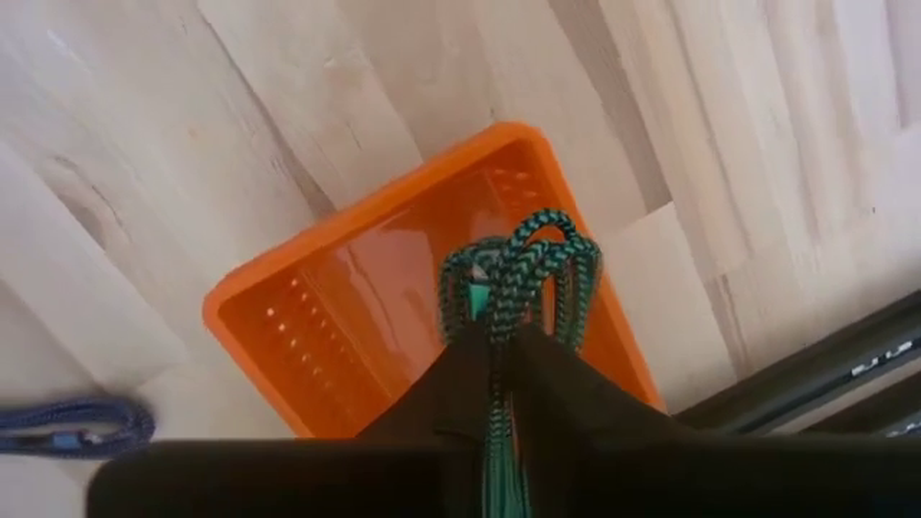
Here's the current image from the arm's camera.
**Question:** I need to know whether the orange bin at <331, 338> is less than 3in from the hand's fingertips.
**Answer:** No.

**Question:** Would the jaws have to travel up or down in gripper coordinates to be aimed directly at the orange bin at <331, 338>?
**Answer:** Down.

